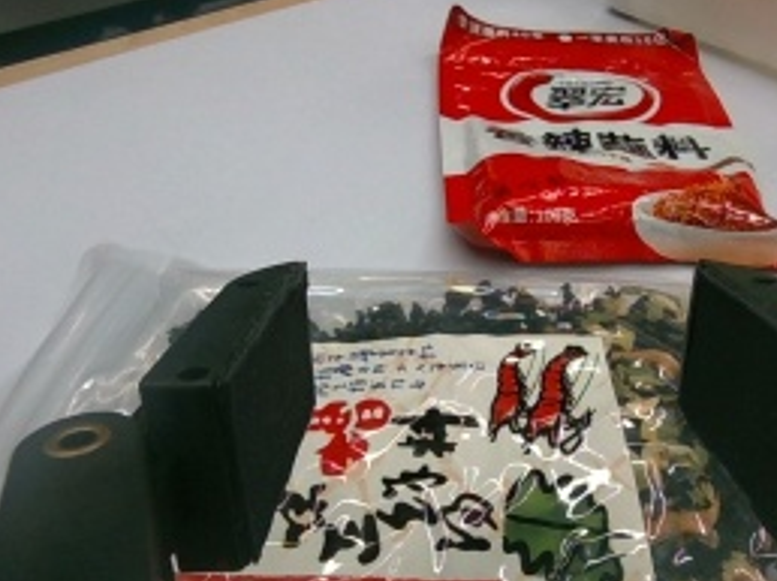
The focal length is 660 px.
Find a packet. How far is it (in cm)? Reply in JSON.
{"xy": [597, 167], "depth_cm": 29.2}
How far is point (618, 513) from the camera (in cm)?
16.1
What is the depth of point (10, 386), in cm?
21.4
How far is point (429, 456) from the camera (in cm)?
17.5
